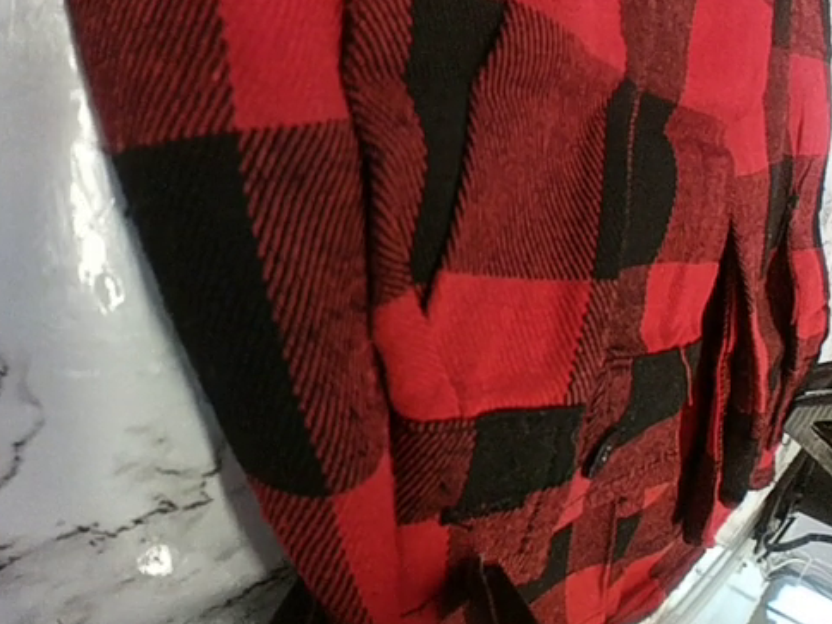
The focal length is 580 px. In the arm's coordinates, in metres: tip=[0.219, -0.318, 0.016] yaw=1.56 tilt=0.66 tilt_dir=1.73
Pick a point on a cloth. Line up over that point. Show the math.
Cloth: at (468, 140)
Spot straight below the gripper: (403, 591)
Offset right in the picture ≈ 0.011 m
Offset up in the picture ≈ 0.075 m
Picture right, in the arm's axes = (cos(yaw), sin(yaw)) = (cos(1.56), sin(1.56)) = (0.011, 1.000)
Picture up, in the arm's axes = (-sin(yaw), cos(yaw)) = (-1.000, 0.011)
Move = offset right × picture right + offset up × picture up = 0.011 × (0.011, 1.000) + 0.075 × (-1.000, 0.011) = (-0.075, 0.012) m
New position = tip + move = (0.219, -0.318) + (-0.075, 0.012) = (0.144, -0.306) m
Distance to move = √((-0.075)² + 0.012²) = 0.076 m
Lined up already (within 0.02 m)? 0.076 ≥ 0.02, so no
